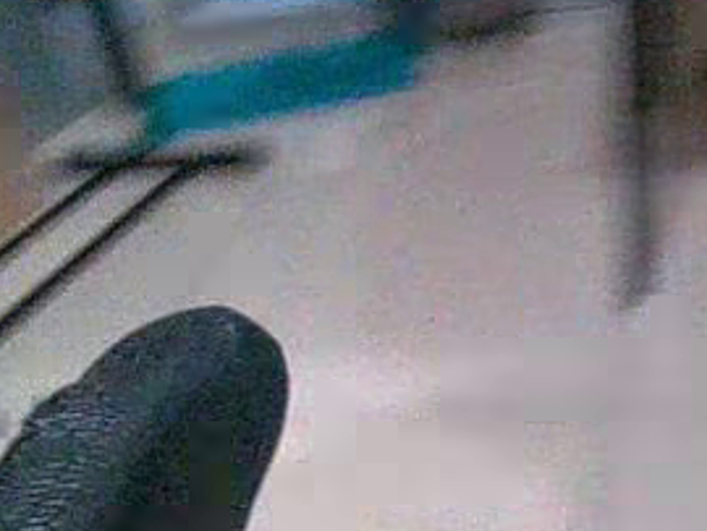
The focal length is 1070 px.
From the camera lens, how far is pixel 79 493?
0.07 meters

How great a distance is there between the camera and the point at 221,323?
89mm

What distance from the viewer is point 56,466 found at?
0.234 feet

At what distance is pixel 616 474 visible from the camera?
929 millimetres

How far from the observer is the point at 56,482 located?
7.0cm

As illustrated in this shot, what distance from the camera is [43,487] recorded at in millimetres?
70
